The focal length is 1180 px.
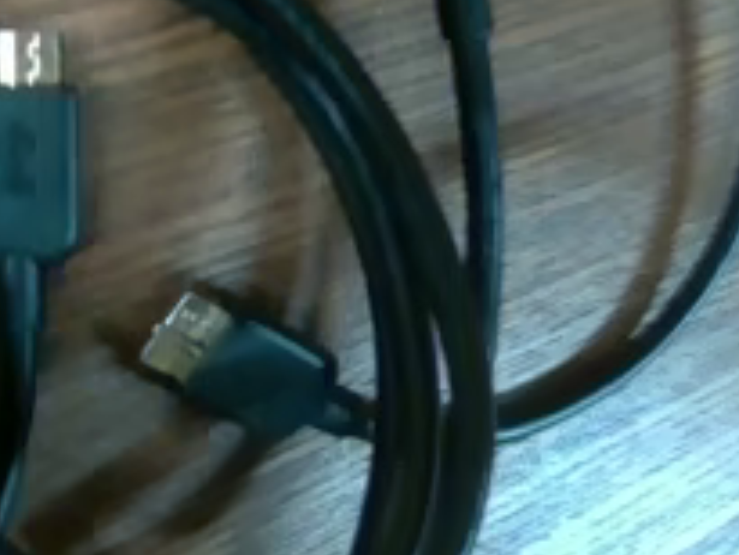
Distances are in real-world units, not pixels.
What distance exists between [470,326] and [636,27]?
75 mm

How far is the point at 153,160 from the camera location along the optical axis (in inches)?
6.22

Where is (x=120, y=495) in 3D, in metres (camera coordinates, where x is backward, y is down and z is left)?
(-0.162, 0.030, 0.034)

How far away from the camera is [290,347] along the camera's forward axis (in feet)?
0.54

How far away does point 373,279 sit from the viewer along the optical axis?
0.16 metres

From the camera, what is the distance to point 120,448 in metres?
0.16

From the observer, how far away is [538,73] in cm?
19.3

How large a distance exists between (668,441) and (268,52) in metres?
0.12

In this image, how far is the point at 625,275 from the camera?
0.693 feet

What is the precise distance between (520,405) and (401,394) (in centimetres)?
4.6

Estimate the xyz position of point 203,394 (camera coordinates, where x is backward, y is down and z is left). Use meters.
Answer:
(-0.163, 0.016, 0.023)

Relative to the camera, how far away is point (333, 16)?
0.17 meters

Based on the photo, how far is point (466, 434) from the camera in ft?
0.53

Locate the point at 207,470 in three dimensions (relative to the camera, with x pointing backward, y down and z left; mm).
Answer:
(-169, 28, 23)

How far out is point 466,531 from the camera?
16.1cm
